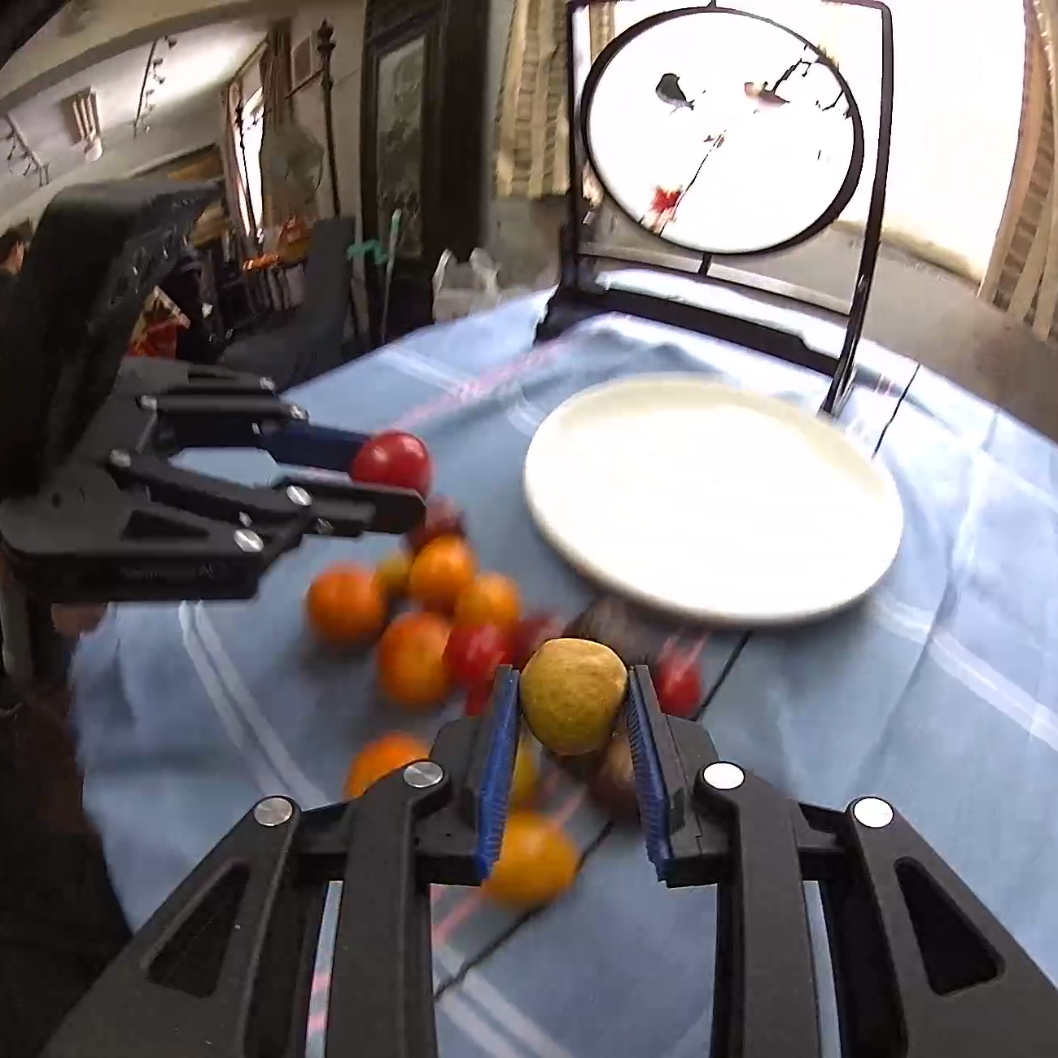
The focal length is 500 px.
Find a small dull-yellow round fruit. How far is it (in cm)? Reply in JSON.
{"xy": [573, 681], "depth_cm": 10.8}
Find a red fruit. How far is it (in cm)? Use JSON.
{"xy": [392, 456], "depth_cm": 16.6}
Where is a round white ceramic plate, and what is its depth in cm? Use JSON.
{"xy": [700, 497], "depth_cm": 33.5}
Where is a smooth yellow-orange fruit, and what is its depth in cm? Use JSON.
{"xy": [537, 865], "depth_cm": 15.2}
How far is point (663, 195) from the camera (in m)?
0.421
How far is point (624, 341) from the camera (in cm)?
54.1
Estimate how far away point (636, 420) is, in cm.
39.4
